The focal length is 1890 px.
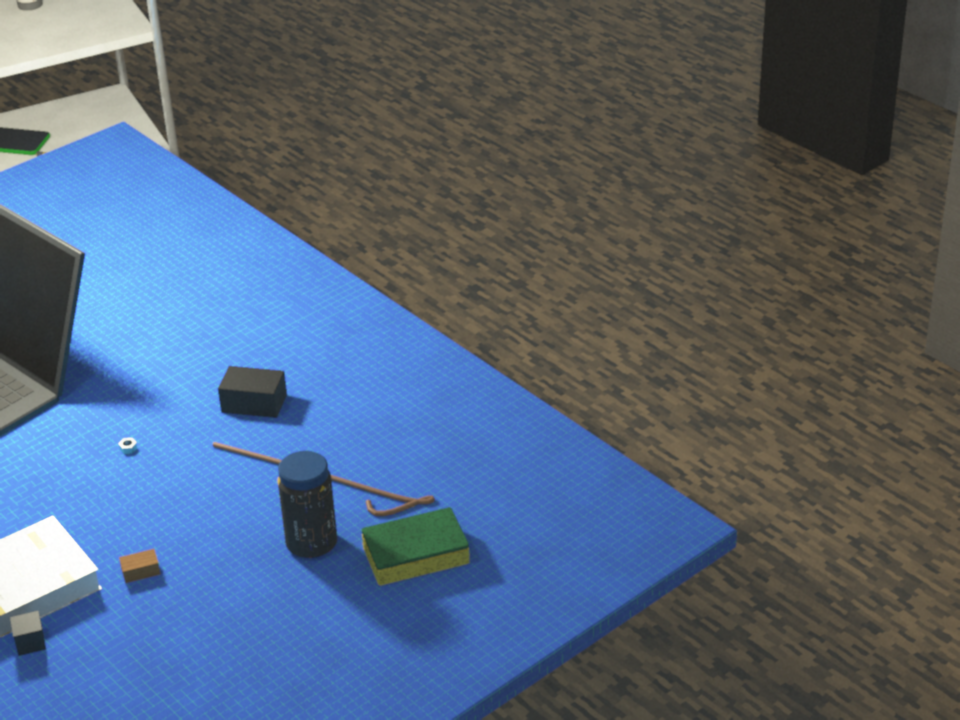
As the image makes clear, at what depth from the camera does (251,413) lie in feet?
7.960

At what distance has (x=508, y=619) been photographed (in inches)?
83.47

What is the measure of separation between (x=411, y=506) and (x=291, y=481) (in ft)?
0.630

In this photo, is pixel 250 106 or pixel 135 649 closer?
pixel 135 649

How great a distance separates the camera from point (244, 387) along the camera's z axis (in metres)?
2.411

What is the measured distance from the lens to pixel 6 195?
288.2 cm

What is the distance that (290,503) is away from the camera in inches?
84.93

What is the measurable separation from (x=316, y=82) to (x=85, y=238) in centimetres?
174.0

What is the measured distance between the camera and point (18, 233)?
8.089 feet

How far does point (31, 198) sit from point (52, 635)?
0.955 meters

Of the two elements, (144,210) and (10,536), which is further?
(144,210)

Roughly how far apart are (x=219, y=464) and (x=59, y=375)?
26.4 centimetres

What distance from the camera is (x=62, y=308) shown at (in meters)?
2.426

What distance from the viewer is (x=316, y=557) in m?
2.212

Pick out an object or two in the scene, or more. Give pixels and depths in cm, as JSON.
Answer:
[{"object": "jar", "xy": [307, 504], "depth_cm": 215.3}, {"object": "sponge", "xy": [415, 546], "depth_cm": 217.6}]

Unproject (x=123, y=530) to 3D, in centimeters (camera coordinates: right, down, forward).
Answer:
(-42.7, 20.4, 226.0)

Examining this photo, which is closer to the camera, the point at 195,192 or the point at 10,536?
the point at 10,536

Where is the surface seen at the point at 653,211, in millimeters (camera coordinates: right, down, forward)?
(363, -311, 3945)
